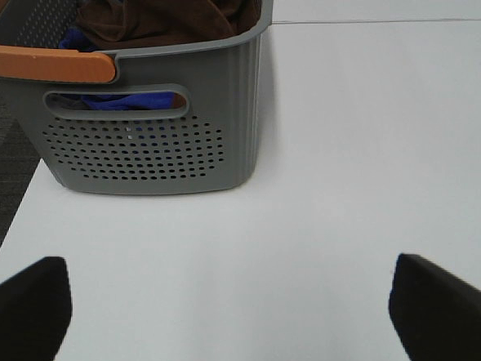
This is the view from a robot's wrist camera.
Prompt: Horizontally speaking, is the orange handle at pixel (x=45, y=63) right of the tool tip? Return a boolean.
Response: false

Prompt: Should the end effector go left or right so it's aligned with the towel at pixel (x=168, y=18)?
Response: left

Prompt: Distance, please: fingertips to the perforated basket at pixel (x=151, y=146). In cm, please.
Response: roughly 28.2cm

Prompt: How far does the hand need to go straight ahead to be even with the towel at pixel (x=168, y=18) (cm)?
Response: roughly 43.0cm

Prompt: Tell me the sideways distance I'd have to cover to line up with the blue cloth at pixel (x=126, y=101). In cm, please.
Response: left 10.8cm

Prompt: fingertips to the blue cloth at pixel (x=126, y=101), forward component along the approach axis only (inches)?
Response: roughly 13.3in

